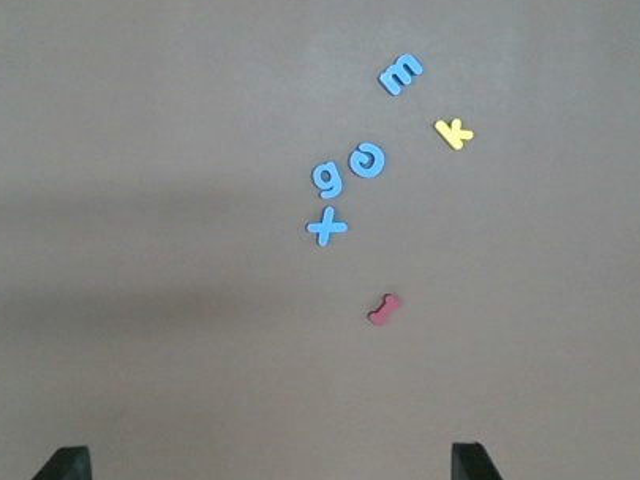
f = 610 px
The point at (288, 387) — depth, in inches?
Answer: 24.3 inches.
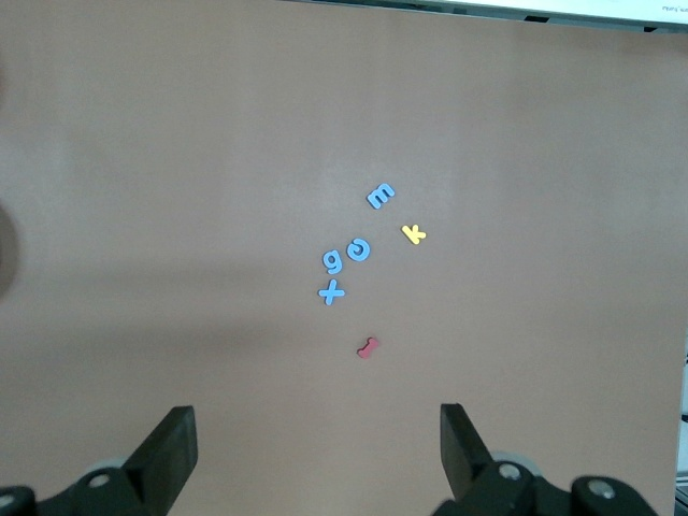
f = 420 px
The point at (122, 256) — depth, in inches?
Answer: 22.4 inches.
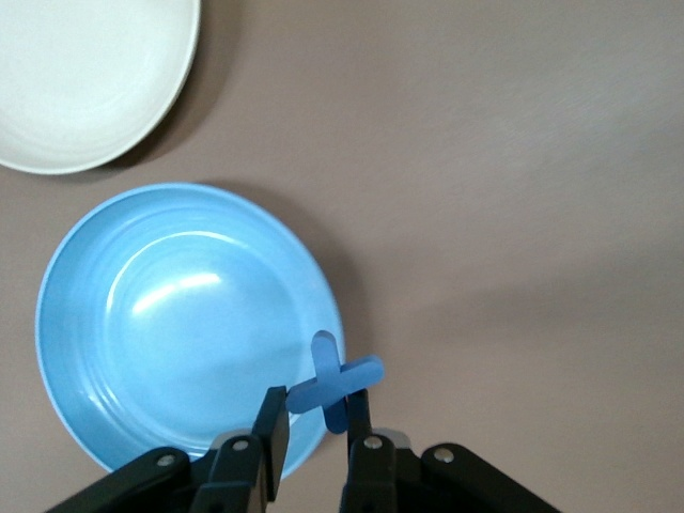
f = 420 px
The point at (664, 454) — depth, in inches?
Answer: 9.6 inches.
